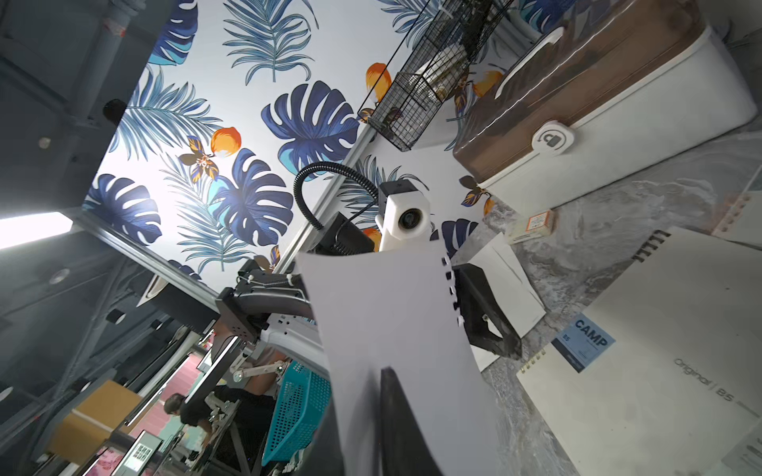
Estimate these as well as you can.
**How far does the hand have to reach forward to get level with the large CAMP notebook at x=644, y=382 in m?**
0.127 meters

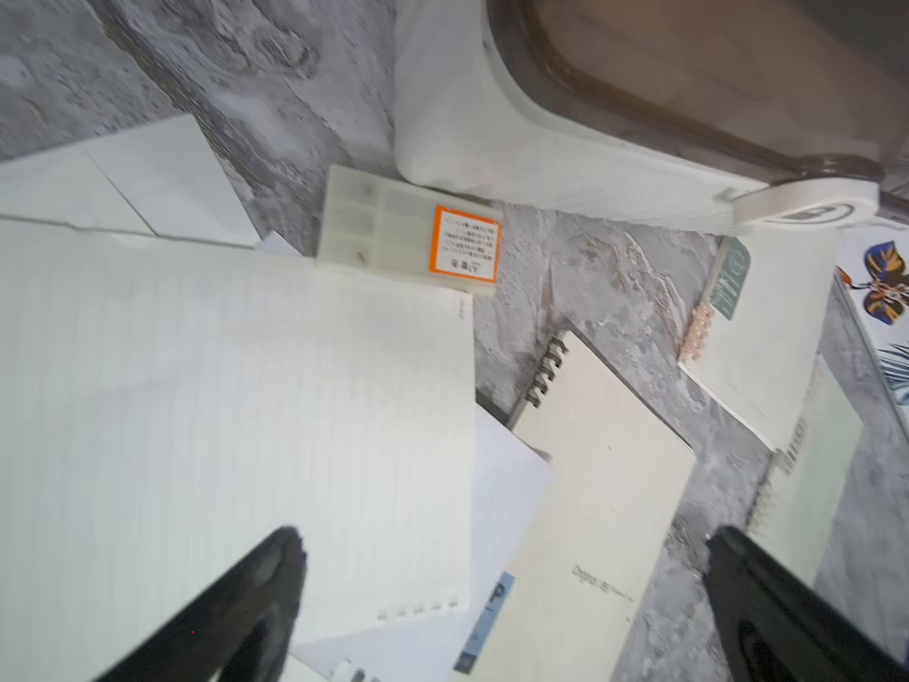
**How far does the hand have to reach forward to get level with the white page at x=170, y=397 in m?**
0.088 meters

